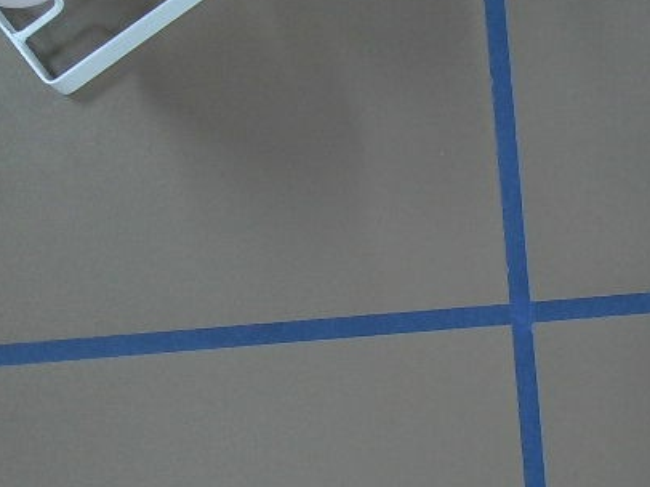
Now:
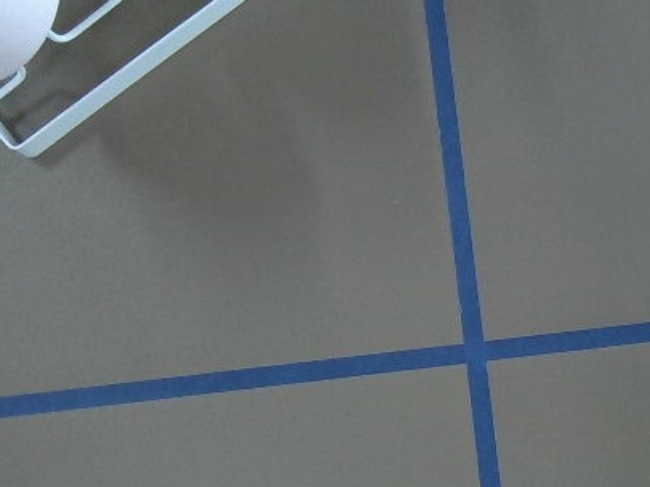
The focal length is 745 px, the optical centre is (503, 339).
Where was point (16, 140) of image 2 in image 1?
[51, 74]
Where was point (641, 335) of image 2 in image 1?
out of view
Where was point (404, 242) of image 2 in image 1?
[450, 196]
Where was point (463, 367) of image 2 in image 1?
[508, 328]
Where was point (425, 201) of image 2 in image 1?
[473, 153]
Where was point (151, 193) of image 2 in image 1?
[189, 135]
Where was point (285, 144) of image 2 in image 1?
[330, 89]
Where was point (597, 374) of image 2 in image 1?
[647, 340]
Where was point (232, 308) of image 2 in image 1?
[271, 258]
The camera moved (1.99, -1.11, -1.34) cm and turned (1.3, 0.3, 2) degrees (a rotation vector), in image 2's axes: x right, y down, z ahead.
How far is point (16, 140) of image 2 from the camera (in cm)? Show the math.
Match in image 1: (51, 74)
Lens distortion: small
With the camera's turn undone = (51, 74) rotated by (-1.3, -0.3, -2) degrees = (40, 108)
Shift in y = 108 − 140 = -32 px
Pixels from centre = 108 − 339 = -231 px
Depth = (focal length × move down − pixels from centre × move ahead) ÷ shift = (745 × (-1.11) − (-231) × (-1.34)) ÷ (-32) = (-826.95 − 309.54) ÷ (-32) = -1136.49 ÷ (-32) = 35.5 cm
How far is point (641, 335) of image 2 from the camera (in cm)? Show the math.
Match in image 1: out of view, so can't triangulate
Depth by eye ≈ 37.2 cm
